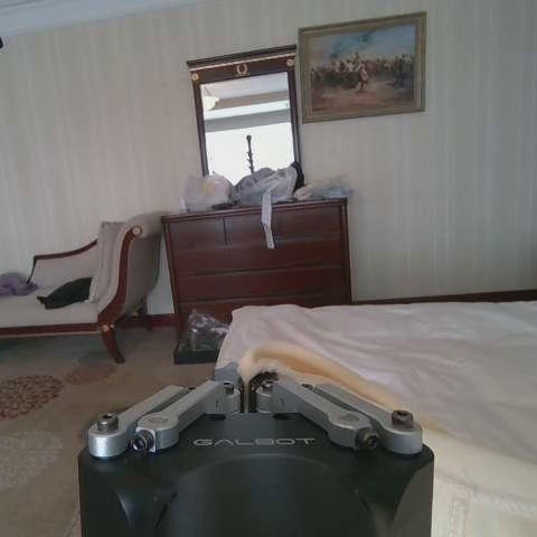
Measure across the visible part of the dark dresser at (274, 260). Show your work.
Actual size: about 115.3 cm
Opposite edges: (170, 275), (348, 251)
Apparent size = sqrt((348 - 170)^2 + (275 - 251)^2) = 180 px
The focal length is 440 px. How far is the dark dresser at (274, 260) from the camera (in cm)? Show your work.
Depth = focal length * actual size / apparent size = 440 * 115.3 / 180 = 281.8 cm
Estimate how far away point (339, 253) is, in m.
2.755
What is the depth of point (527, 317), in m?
1.138
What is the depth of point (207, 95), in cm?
307.9
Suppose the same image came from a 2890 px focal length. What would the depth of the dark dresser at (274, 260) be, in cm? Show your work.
Depth = focal length * actual size / apparent size = 2890 * 115.3 / 180 = 1851.2 cm
